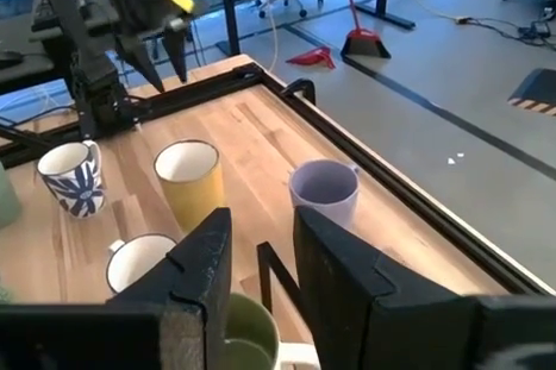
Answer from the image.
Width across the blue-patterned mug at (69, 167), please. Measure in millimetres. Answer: 84 mm
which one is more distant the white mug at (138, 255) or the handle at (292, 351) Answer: the white mug
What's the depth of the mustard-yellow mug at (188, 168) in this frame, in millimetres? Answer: 570 mm
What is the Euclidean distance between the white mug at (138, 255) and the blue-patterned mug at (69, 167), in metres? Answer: 0.256 m
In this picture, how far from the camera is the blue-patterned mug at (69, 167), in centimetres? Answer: 63.1 cm
